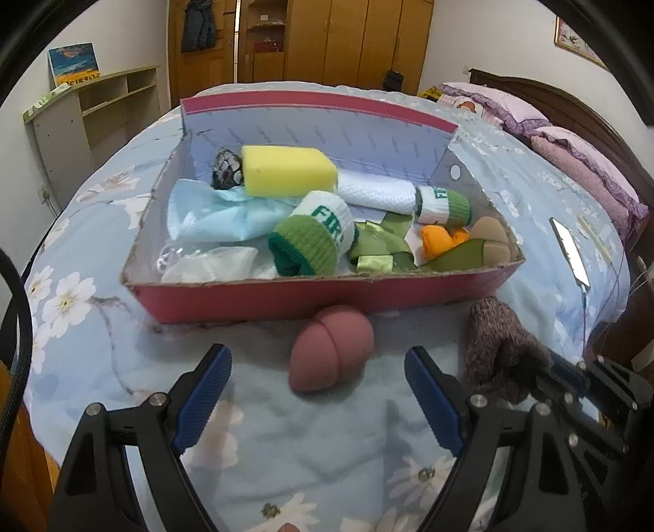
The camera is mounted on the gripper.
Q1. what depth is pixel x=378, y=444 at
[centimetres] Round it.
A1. Pixel x=378, y=444 sits about 12 centimetres away.

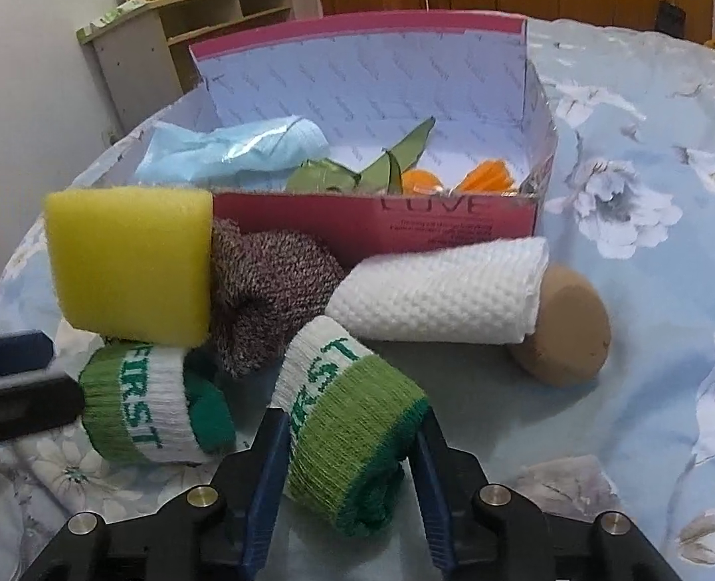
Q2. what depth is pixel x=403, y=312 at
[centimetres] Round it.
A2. Pixel x=403, y=312 sits about 14 centimetres away.

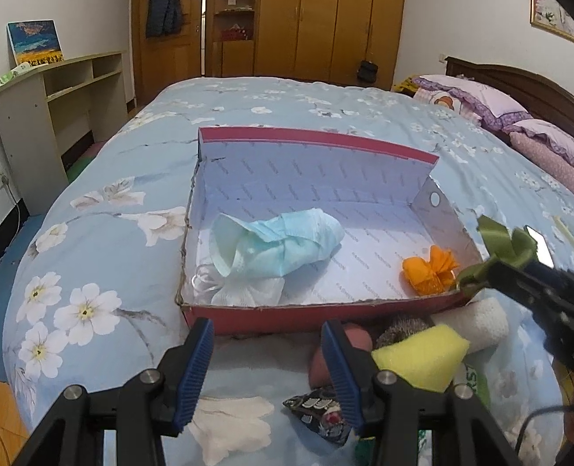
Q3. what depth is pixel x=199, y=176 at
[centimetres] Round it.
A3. Pixel x=199, y=176 sits about 26 centimetres away.

